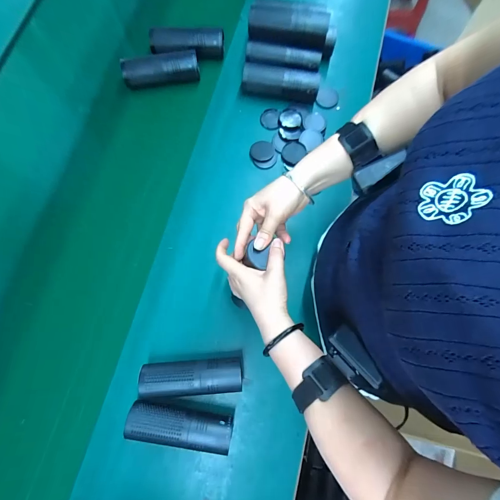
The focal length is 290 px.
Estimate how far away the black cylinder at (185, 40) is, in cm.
62.9
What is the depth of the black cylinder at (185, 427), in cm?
46.3
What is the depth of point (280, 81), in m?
0.596
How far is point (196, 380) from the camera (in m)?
0.452
